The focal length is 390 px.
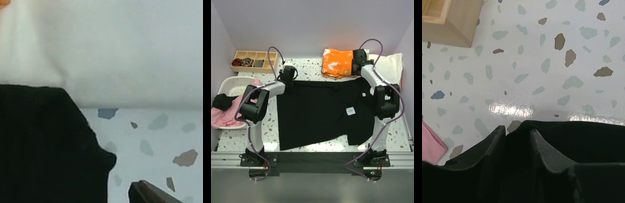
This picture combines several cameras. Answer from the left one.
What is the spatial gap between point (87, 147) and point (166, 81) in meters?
0.064

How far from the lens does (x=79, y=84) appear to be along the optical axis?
23.2 cm

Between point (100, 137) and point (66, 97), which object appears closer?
point (66, 97)

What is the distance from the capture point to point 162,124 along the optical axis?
0.941ft

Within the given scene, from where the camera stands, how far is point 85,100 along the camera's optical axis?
0.786 ft

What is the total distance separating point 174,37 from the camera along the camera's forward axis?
0.243m

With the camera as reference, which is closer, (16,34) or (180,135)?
(16,34)

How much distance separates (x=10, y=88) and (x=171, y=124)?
12.5 cm

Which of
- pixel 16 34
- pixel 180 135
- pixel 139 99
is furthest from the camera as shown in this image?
pixel 180 135

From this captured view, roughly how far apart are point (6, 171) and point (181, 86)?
12.0cm

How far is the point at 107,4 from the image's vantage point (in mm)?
227

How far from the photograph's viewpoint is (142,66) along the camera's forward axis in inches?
9.45

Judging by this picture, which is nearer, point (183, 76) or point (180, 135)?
point (183, 76)

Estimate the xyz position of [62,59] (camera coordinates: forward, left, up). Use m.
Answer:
(0.226, 0.023, 0.024)

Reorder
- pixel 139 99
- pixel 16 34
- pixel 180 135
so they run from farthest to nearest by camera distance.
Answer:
pixel 180 135, pixel 139 99, pixel 16 34

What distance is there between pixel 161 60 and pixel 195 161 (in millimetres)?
95

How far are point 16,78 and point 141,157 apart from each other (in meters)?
0.109

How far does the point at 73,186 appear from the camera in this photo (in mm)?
253

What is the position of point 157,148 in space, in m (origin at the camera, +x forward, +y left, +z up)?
(0.285, -0.039, -0.034)

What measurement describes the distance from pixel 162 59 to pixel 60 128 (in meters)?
0.073

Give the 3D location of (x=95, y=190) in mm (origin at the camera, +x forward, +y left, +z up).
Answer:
(261, 4, -60)

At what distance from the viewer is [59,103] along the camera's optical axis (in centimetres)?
23.2

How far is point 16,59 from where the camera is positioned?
22.1 centimetres
